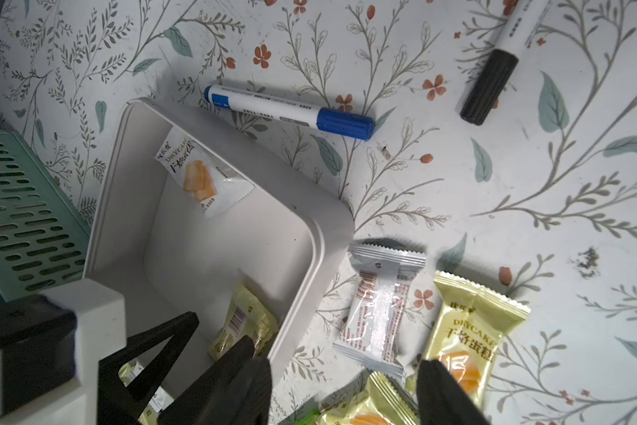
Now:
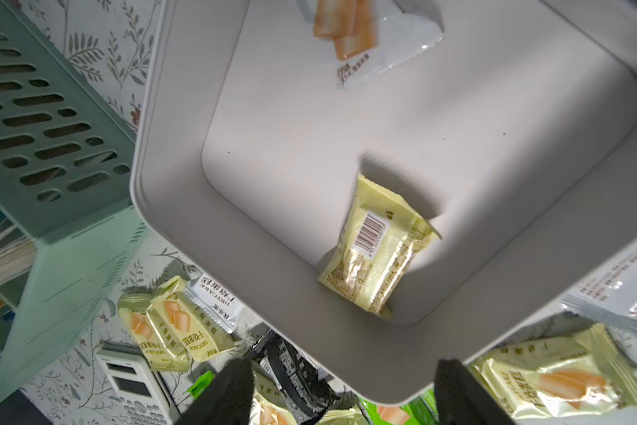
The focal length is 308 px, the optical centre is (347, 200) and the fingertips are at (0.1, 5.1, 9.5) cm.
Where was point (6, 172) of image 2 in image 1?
[5, 263]
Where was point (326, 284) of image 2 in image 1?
[211, 353]
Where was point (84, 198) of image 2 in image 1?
[48, 278]
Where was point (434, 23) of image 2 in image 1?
[247, 181]
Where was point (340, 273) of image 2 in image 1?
[218, 346]
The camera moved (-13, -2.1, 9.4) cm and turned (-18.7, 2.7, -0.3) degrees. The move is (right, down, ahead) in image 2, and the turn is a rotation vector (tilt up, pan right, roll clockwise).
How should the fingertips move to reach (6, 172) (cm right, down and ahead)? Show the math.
In image 1: (5, 263)
Lens distortion: small, but non-square pixels can throw off triangulation
Depth ≈ 16.4 cm
Right of the camera ≈ -18.2 cm
Down from the camera ≈ -1.3 cm
From the fingertips = (right, down, depth) − fingertips = (-18.2, -1.3, 16.4) − (0.1, 5.1, 9.5) = (-18.3, -6.4, 6.9) cm
Would closing now pinch that exact spot? no
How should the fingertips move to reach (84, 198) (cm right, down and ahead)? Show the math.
In image 1: (48, 278)
Lens distortion: small
Corrected for the turn = (48, 278) rotated by (18.7, -2.7, 0.3) degrees = (27, 175)
Shift in x = 27 − 84 = -57 px
Pixels from centre = 27 − 347 = -320 px
Depth = (focal length × move right − pixels from centre × move ahead) / shift = (308 × (-13) − (-320) × 9.4) / (-57) = (-4004 − (-3008)) / (-57) = -996 / (-57) = 17.5 cm
Right of the camera = (x − centre x) × depth / focal length = (84 − 347) × 17.5 / 308 = -14.9 cm
Down from the camera = (y − centre y) × depth / focal length = (198 − 200) × 17.5 / 308 = -0.1 cm
From the fingertips = (right, down, depth) − fingertips = (-14.9, -0.1, 17.5) − (0.1, 5.1, 9.5) = (-15.0, -5.2, 8.0) cm
Would closing now pinch that exact spot? no
